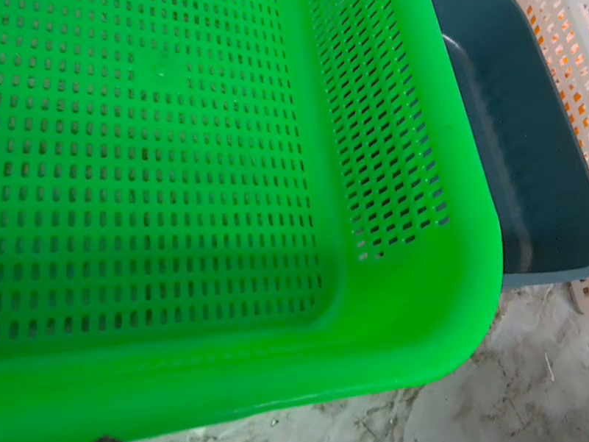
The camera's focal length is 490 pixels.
| the green basket near x=119, y=412 distance from viewpoint (centimetres) | 15.5 |
| pixel x=456, y=10 distance from viewpoint (centimetres) | 38.4 |
| pixel x=172, y=337 distance from viewpoint (centimetres) | 24.8 |
